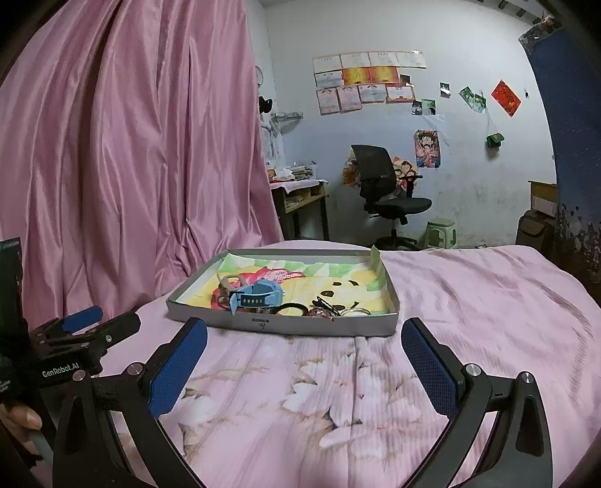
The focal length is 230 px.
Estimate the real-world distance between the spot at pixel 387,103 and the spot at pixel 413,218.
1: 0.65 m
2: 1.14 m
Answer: 2
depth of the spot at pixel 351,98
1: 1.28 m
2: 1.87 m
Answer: 2
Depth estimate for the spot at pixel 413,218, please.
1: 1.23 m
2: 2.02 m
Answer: 2
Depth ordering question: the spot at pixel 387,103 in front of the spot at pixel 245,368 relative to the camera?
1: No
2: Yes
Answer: 1
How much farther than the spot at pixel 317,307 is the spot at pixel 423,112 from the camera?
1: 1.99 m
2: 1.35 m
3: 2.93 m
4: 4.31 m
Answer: 2
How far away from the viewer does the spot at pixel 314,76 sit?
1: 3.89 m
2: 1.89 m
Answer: 2
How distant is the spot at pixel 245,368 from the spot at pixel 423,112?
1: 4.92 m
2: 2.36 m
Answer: 2
